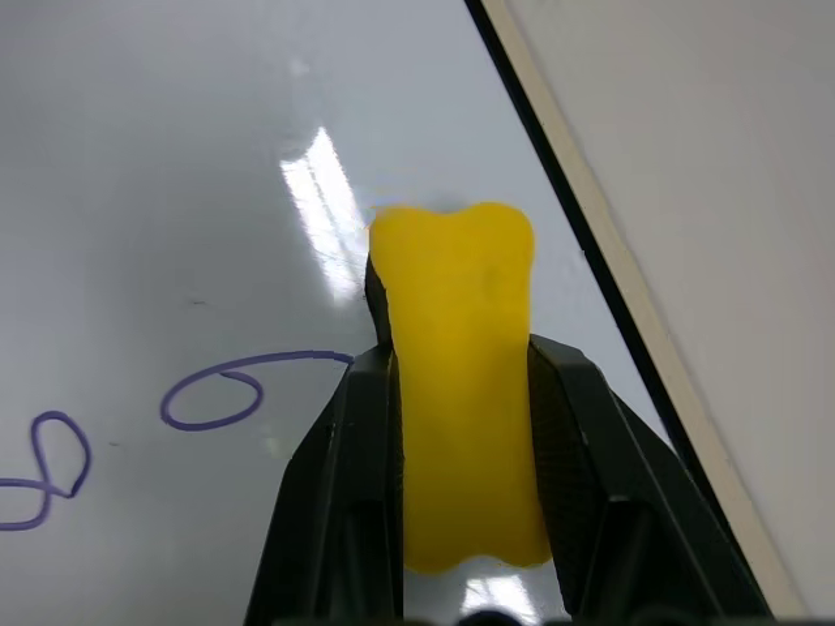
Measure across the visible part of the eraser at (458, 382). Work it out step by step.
True span ≈ 6.2 cm
Edge pixels: (449, 212), (468, 557)
Span in pixels = √((468 - 449)² + (557 - 212)²) = 346 px
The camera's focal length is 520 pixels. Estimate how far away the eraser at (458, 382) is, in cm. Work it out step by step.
Depth = focal length · true span / span in pixels = 520 · 6.2 / 346 = 9.3 cm
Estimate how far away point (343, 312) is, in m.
0.12
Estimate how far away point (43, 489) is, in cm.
11.2
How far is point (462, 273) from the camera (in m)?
0.10
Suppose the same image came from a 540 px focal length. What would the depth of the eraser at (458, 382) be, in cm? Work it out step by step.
Depth = focal length · true span / span in pixels = 540 · 6.2 / 346 = 9.7 cm
